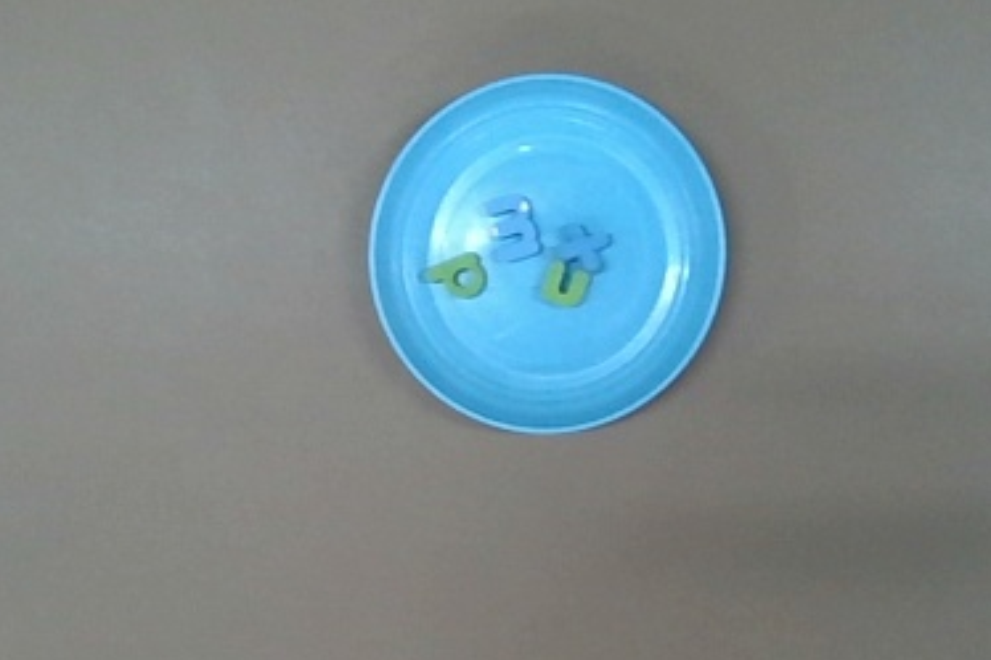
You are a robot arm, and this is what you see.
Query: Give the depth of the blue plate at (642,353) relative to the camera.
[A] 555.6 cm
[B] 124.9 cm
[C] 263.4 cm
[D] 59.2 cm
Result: D
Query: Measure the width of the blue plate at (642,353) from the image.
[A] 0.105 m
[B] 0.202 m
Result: B
